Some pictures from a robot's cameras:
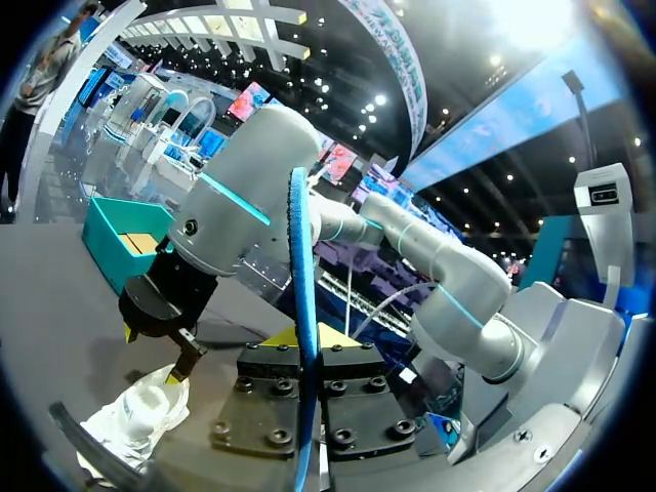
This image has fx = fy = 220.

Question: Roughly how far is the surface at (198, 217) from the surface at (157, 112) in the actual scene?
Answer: 20.8 feet.

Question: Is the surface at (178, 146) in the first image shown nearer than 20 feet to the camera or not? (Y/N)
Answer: Y.

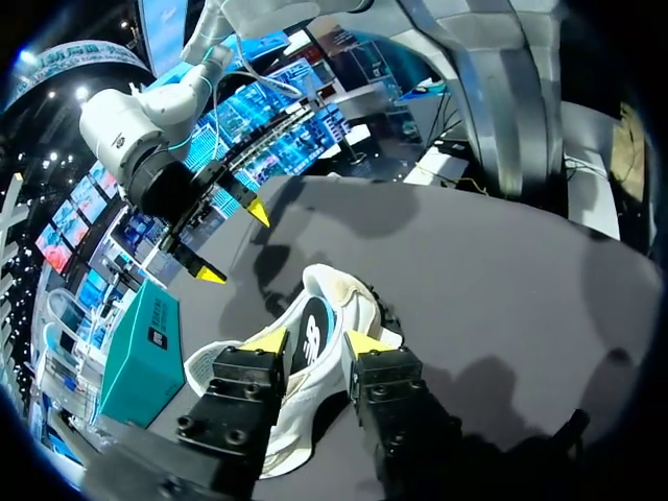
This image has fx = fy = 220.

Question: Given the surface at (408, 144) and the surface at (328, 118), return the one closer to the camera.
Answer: The surface at (408, 144).

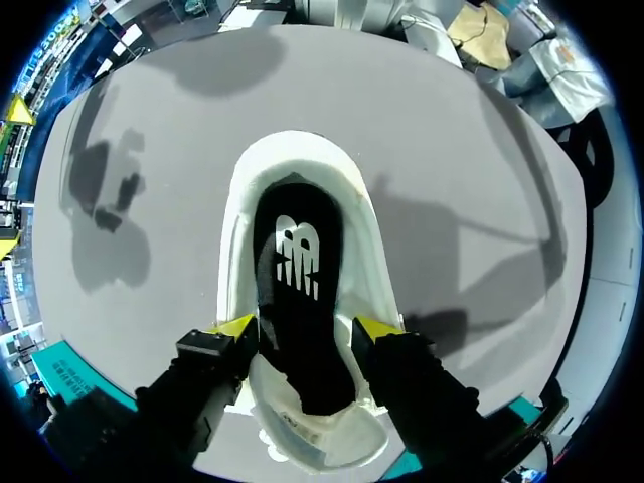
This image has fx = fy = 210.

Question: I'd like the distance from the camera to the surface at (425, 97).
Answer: 0.6 feet.

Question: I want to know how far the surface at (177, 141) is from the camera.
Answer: 0.6 feet.

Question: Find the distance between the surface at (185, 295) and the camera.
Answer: 0.6 feet.

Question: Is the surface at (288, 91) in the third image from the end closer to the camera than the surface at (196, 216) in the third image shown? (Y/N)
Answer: N.

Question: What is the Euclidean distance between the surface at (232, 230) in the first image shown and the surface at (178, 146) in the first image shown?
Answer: 18.2 feet.

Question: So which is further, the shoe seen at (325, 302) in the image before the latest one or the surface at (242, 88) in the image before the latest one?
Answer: The surface at (242, 88) in the image before the latest one.

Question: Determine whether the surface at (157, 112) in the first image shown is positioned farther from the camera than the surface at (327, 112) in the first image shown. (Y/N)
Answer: N.

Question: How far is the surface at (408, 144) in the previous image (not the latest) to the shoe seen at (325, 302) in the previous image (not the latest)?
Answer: 8.1 feet.

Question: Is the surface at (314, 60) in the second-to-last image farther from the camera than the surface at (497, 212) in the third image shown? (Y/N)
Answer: Y.

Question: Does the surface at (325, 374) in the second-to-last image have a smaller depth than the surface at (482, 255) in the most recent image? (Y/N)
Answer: Y.

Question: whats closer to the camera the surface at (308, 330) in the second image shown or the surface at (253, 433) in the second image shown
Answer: The surface at (253, 433) in the second image shown.

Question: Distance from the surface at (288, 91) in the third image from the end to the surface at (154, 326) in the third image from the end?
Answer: 24.4 feet.

